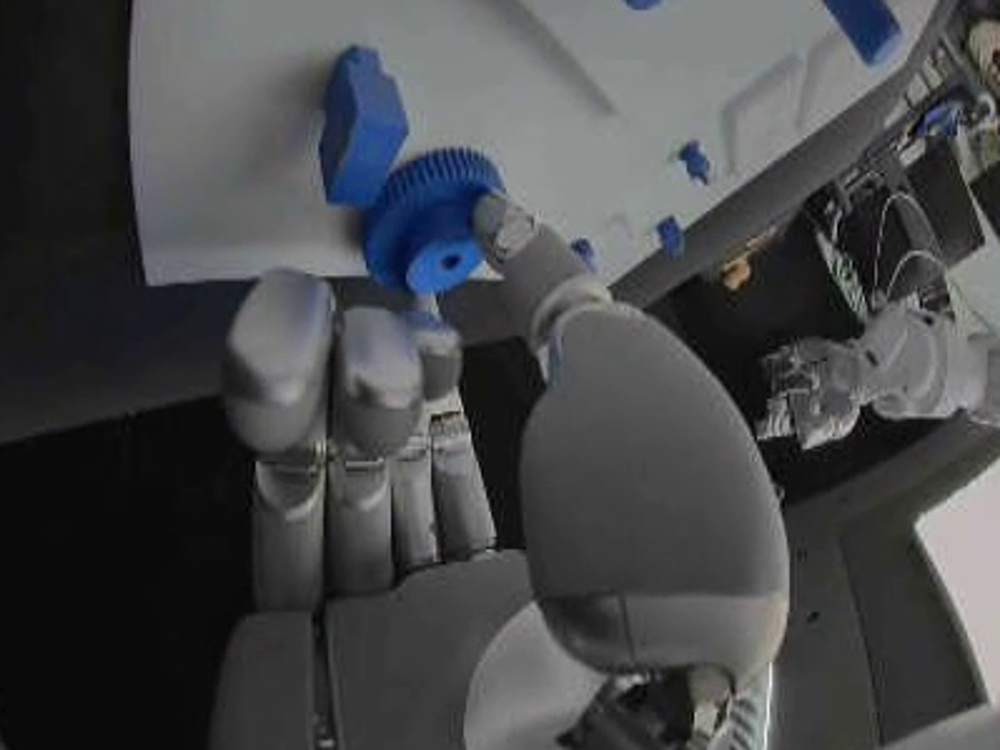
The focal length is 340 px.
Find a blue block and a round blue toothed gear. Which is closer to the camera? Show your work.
Blue block: pixel (367, 124), depth ≈ 5.7 cm
Round blue toothed gear: pixel (419, 237), depth ≈ 11.0 cm
Comparison: 5.7 < 11.0
Answer: blue block
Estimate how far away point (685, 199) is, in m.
0.236
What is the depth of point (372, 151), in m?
0.062
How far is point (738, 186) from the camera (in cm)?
26.1
